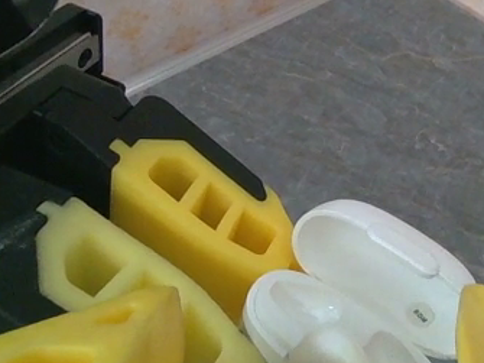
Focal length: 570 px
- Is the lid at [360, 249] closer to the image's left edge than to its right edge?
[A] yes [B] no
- [B]
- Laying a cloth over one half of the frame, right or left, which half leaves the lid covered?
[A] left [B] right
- [B]
